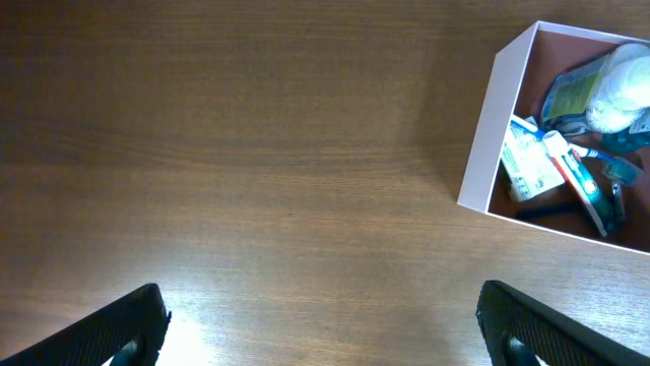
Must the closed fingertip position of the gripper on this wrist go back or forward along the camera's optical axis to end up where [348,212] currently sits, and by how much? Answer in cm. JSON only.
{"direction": "forward", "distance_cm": 33.4}

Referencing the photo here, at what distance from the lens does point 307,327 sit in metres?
0.441

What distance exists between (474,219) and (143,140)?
45.5cm

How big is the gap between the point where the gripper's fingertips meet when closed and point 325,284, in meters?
0.355

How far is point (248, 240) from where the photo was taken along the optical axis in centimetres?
44.5

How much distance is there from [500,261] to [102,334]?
1.438 ft

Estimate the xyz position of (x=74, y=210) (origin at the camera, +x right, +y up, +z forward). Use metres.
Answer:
(-0.364, -0.039, 0.471)

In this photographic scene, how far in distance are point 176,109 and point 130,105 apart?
0.068 meters

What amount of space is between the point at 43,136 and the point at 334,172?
427 mm

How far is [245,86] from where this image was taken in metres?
0.438

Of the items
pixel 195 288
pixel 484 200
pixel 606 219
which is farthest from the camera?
pixel 195 288

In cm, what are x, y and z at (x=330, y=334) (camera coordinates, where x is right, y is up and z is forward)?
(0.5, -20.1, 43.8)

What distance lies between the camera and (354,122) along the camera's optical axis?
0.425 m

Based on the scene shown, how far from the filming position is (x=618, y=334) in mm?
400

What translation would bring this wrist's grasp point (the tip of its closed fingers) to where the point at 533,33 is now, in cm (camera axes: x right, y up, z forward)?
(19.7, 17.7, 21.4)

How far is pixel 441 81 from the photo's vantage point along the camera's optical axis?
0.412m

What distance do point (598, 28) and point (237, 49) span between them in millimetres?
447

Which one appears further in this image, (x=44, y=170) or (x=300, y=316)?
(x=44, y=170)

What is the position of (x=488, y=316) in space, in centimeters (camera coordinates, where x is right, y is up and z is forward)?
(4.5, -3.7, 9.2)

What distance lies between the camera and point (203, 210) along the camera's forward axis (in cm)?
45.0

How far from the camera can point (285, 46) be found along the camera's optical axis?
1.413 feet

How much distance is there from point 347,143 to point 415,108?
9.7 centimetres

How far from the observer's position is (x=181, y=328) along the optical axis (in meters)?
0.460

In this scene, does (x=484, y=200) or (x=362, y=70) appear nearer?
(x=484, y=200)

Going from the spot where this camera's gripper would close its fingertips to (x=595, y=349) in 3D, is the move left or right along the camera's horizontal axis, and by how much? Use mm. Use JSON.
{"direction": "right", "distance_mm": 49}

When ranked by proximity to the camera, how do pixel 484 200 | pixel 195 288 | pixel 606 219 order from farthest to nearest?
pixel 195 288 > pixel 606 219 > pixel 484 200

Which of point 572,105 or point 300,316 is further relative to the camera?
point 300,316
